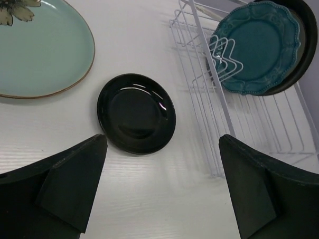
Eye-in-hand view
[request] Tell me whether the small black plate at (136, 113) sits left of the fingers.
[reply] yes
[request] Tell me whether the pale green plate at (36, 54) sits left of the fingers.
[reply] yes
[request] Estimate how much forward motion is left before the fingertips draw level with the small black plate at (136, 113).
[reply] That'd be 15.6 centimeters.
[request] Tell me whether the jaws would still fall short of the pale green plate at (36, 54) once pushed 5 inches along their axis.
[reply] yes
